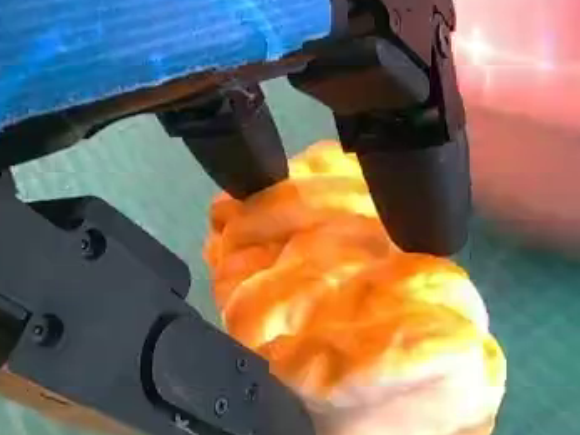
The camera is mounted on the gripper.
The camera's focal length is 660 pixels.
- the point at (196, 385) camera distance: 0.095 meters.
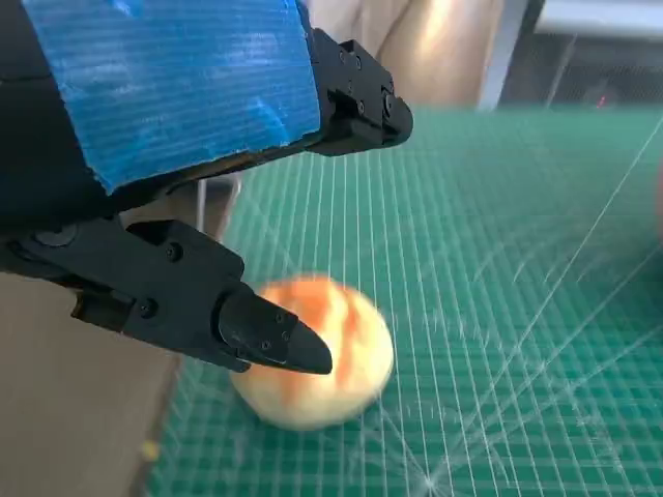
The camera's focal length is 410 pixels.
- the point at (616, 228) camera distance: 0.292 meters.
